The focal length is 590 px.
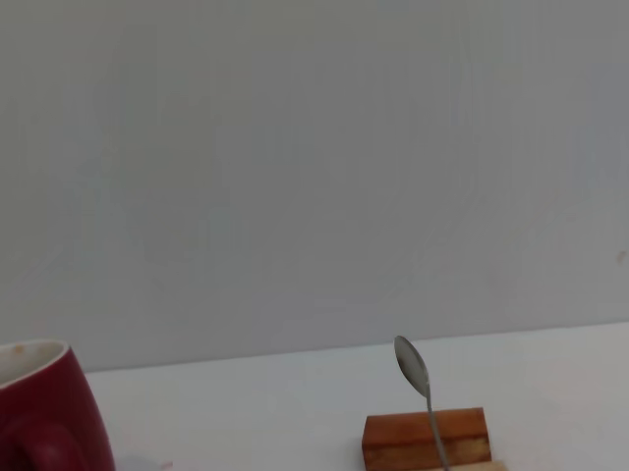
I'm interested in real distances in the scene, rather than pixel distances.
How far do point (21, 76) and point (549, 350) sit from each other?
44.6 cm

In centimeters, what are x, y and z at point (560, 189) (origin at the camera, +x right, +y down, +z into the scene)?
(17.1, -3.4, 42.9)

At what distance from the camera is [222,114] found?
0.446 m

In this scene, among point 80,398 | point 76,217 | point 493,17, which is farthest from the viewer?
point 76,217

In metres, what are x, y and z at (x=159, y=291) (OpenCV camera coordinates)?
(-0.134, 0.046, 0.495)

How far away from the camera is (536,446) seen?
0.989 feet

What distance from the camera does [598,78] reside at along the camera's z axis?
16.07 inches

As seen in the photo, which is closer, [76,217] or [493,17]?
[493,17]

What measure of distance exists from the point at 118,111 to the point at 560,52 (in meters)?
0.324

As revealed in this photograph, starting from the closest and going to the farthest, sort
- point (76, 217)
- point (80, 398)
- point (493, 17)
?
point (80, 398)
point (493, 17)
point (76, 217)

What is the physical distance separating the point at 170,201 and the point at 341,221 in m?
0.137

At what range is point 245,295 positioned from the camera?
0.481 meters

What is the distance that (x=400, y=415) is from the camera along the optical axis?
12.02 inches

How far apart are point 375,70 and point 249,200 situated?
136 millimetres

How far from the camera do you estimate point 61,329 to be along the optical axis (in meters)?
0.525

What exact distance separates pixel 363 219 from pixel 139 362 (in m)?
0.234

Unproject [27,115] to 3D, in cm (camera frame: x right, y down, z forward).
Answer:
(-23.4, -9.7, 47.8)

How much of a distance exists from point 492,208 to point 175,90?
0.251 m

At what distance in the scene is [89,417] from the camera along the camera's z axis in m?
0.259

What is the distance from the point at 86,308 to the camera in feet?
1.686

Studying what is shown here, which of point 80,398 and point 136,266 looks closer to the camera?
point 80,398

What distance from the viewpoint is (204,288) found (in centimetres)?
48.6
